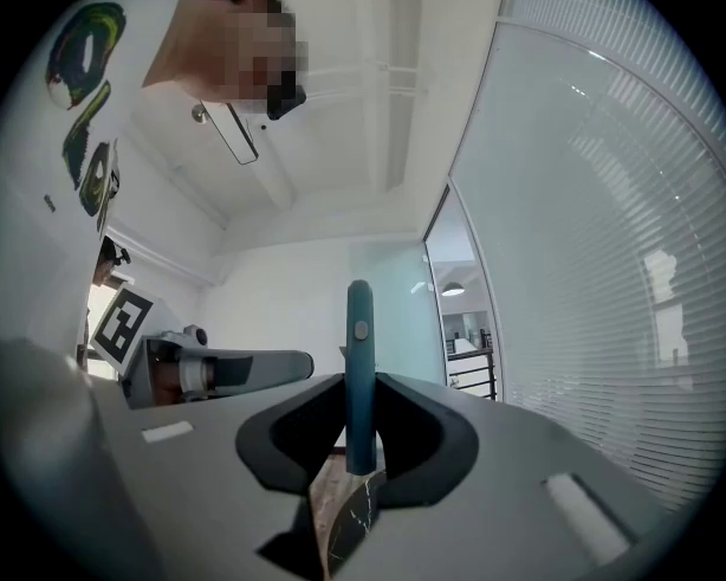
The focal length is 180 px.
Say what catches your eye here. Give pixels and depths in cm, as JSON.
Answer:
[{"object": "teal utility knife", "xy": [358, 343], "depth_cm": 9.8}]

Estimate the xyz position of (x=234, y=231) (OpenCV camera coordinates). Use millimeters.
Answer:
(-2038, -927, 2386)

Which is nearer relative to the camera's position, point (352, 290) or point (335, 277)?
point (352, 290)

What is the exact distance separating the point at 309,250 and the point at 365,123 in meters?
1.66

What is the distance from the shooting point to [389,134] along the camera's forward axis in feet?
5.32

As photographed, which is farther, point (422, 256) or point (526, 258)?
point (422, 256)

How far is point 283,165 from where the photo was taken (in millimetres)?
1978

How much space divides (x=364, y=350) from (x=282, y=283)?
2.17 meters

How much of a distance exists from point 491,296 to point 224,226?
356.8cm

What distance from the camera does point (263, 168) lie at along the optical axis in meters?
1.71

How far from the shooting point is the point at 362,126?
5.413 ft

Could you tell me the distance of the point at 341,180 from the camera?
239.0 cm

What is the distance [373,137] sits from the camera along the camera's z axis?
5.431 ft

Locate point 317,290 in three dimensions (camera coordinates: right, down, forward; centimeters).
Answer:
(-51.5, 0.1, 197.6)

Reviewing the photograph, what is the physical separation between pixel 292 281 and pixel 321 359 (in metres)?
0.96

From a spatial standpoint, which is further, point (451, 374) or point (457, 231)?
point (451, 374)

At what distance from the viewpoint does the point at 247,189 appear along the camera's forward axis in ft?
7.02

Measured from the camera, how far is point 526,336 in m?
0.63
